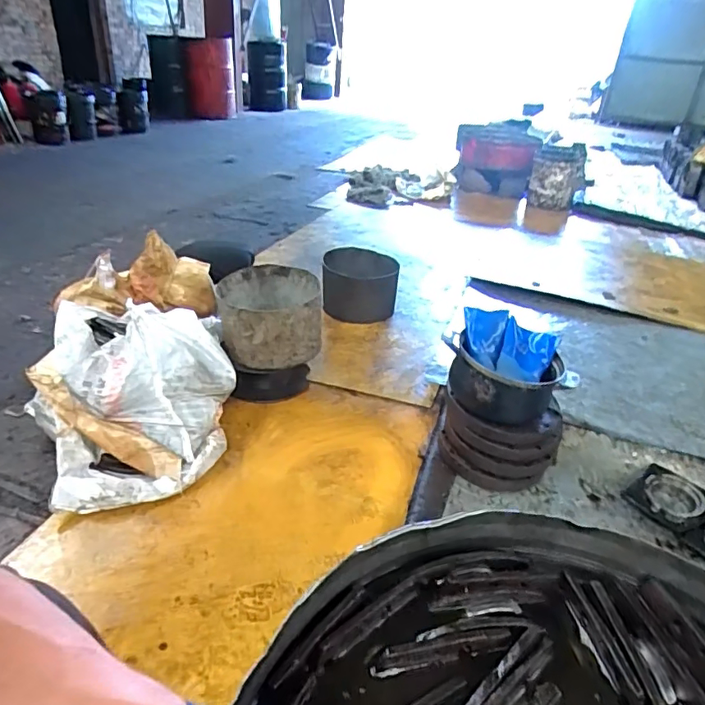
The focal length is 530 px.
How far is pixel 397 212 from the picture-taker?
2881 millimetres

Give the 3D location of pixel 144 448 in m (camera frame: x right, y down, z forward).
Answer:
(-0.453, 0.209, 1.157)

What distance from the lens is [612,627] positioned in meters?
0.523

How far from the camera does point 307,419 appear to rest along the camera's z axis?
1.397 meters

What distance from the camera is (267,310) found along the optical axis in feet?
4.258

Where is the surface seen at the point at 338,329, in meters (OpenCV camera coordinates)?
(-0.047, -0.078, 1.801)

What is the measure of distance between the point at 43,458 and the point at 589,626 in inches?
45.22

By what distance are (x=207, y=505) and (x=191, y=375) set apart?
30.8cm

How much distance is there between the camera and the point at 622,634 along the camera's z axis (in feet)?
1.690

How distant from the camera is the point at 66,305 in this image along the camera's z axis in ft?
3.744

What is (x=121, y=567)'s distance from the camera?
1.001m

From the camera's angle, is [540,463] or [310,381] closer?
[540,463]

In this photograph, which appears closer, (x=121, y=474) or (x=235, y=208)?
(x=121, y=474)

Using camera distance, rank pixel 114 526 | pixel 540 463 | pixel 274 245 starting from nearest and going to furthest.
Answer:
pixel 114 526, pixel 540 463, pixel 274 245

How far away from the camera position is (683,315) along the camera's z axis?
6.742 ft

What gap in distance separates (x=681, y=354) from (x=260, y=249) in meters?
1.689

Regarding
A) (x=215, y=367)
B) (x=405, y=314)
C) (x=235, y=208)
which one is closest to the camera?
(x=215, y=367)

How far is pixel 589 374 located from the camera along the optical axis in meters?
1.651

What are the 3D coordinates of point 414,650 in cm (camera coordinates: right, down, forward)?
(5.9, 28.4, 50.6)

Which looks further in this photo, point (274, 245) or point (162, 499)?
point (274, 245)

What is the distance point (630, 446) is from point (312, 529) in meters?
0.794

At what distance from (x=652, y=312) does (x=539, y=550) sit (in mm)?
1722

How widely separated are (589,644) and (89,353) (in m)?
1.082
